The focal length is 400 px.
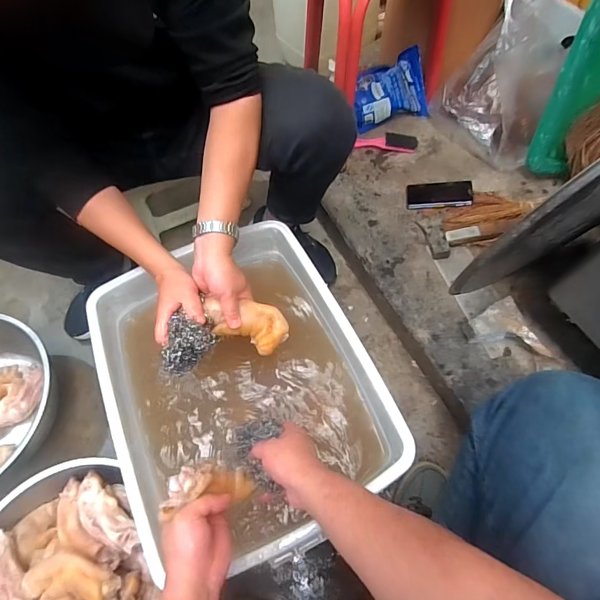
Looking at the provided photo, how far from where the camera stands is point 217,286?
0.613 metres

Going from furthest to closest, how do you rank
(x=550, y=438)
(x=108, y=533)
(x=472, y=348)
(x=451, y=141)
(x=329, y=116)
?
(x=451, y=141) > (x=472, y=348) > (x=108, y=533) > (x=329, y=116) > (x=550, y=438)

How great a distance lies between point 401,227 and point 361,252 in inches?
4.97

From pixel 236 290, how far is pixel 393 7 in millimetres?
956

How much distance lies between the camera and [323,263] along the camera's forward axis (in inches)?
39.45

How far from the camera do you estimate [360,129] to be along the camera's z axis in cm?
113.6

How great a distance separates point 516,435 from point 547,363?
42.6cm

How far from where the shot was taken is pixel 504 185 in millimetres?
1038

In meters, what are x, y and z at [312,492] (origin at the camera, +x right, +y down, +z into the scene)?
(0.014, 0.214, 0.443)

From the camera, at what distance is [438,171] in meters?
1.070

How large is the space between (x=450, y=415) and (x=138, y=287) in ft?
2.236

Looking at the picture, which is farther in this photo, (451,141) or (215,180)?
(451,141)

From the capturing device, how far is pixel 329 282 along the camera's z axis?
100.6cm

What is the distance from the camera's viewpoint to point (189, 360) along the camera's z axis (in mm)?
597

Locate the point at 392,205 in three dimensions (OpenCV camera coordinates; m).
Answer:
(0.239, -0.244, 1.029)

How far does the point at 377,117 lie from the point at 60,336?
3.346 feet

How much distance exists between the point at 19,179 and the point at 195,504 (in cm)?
54.7

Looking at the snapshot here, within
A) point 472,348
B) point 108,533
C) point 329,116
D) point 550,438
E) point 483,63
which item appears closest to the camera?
point 550,438

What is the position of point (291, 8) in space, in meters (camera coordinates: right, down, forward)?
(-0.023, -0.849, 1.162)

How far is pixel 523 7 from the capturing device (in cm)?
85.7

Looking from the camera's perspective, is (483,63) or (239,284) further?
(483,63)

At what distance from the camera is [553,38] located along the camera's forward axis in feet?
3.131

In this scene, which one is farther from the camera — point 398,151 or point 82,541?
point 398,151
